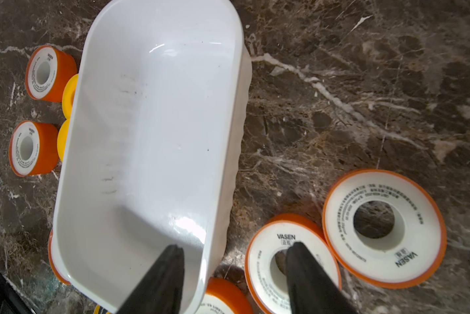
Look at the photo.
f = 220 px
Query: How far must you still advance to be level with the orange-rimmed spool seen at column 52, row 67 (cm)? Format: JSON
Result: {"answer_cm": 24.0}
Query: What vertical offset, in the gripper frame, lies between the orange-rimmed spool seen at column 52, row 67 and the gripper's approach axis (cm)? Format: JSON Positive means down.
Result: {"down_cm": -2.3}
Query: Test item: indicate whether the orange-rimmed spool seen at column 52, row 67 is located left or right of the gripper. Format: JSON
Result: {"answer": "left"}
